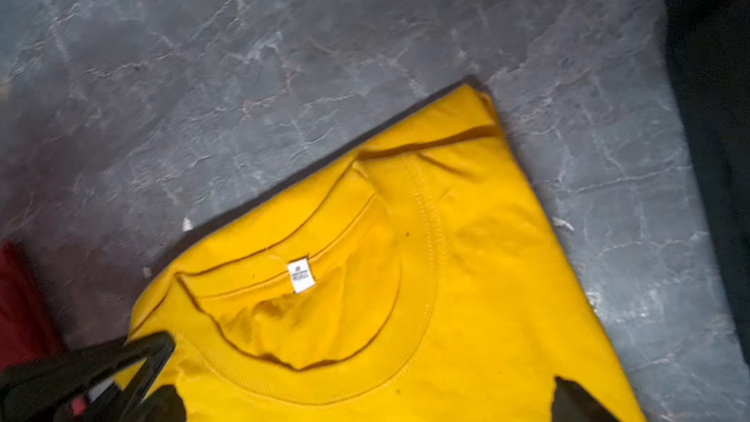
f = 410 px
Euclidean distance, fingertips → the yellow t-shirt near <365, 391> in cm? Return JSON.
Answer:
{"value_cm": 16.8}
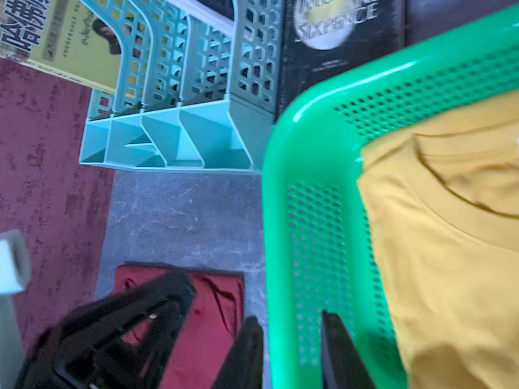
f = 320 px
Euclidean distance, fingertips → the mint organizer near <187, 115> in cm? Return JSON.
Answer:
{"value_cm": 33.3}
